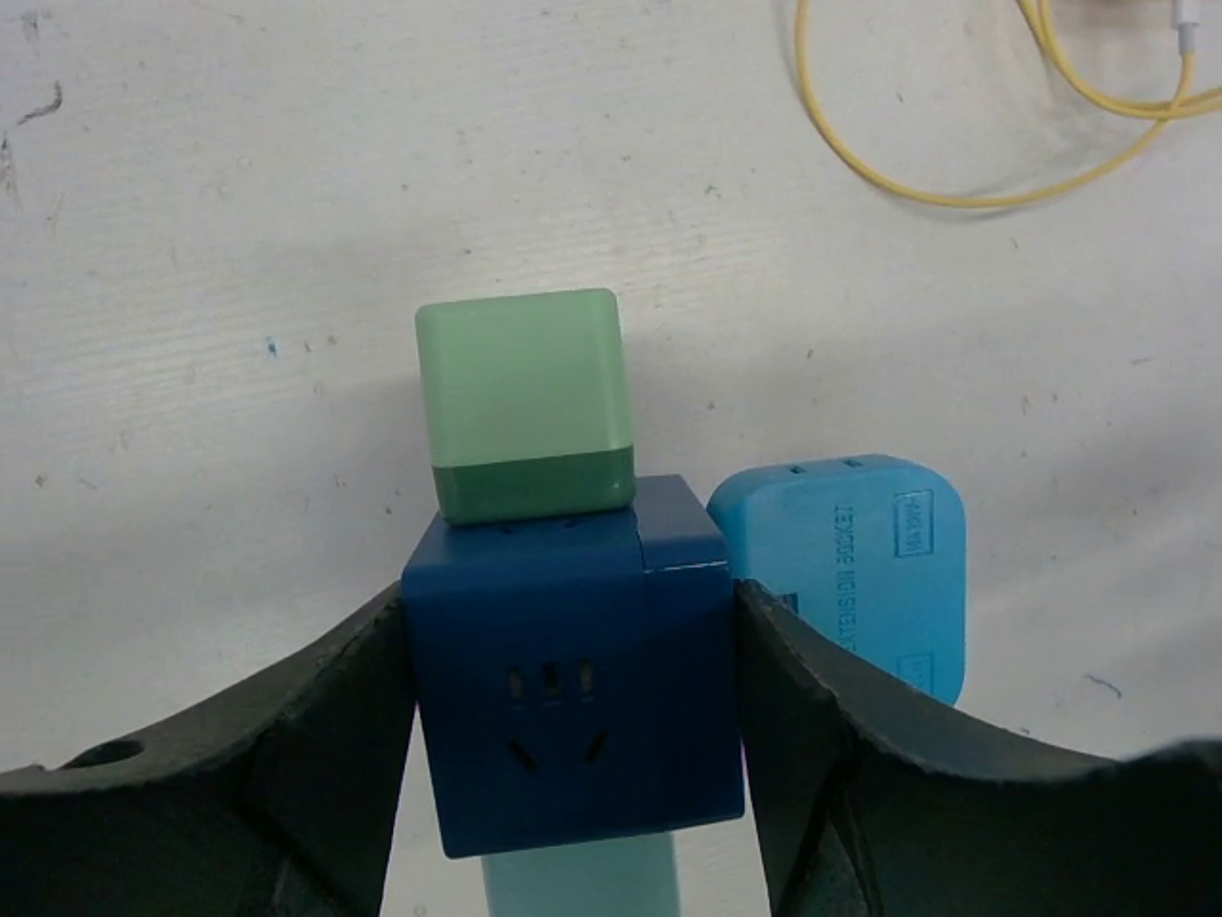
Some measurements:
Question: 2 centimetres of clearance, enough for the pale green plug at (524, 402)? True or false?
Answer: False

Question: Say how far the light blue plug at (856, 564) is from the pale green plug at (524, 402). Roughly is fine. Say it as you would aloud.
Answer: Eight centimetres

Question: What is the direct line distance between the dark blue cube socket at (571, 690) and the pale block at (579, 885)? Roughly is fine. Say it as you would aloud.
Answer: Six centimetres

